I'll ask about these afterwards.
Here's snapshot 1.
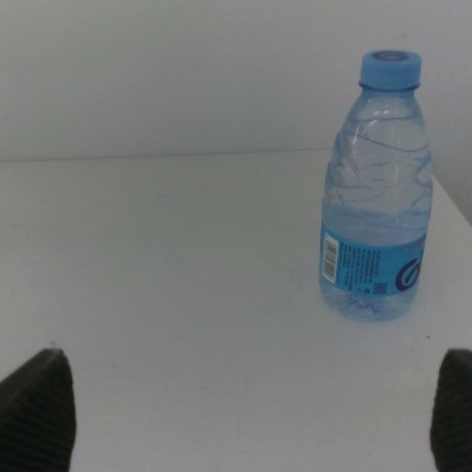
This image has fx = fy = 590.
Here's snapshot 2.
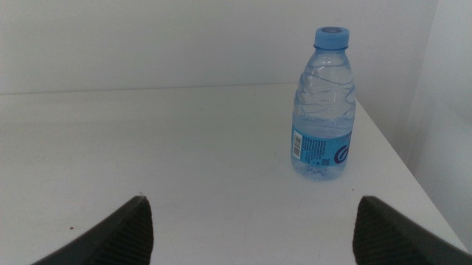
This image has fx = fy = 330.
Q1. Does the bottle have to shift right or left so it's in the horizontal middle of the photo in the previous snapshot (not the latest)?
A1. left

